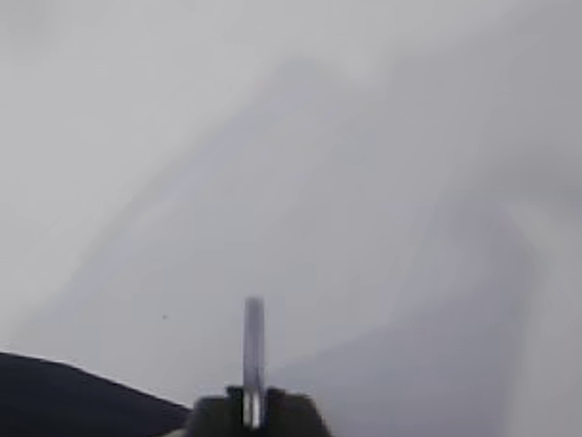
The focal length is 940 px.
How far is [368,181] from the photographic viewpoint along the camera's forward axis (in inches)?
14.52

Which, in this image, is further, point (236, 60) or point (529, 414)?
point (236, 60)

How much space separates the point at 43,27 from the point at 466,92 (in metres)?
0.22

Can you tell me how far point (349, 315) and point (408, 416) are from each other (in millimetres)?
44

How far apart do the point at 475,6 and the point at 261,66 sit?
9.3 cm

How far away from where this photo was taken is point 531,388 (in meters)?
0.31

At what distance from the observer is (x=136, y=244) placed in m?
0.39

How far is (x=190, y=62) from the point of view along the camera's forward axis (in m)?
0.43

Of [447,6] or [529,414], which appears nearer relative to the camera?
[529,414]

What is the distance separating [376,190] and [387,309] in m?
0.05

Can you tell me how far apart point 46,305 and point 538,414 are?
0.672 feet

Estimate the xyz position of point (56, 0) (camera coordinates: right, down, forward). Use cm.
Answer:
(-11.8, -10.9, 47.6)

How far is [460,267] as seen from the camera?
340 millimetres

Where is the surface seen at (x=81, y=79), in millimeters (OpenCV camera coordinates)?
(-99, -66, 445)

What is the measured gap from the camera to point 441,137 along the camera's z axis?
14.45 inches

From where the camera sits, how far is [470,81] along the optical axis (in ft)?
1.23

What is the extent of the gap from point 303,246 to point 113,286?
0.272 ft

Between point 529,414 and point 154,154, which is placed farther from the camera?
point 154,154

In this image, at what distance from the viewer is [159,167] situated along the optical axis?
0.41 metres

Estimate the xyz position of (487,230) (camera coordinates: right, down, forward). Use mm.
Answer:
(71, 5, 343)

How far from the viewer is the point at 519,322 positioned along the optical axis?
1.062 feet
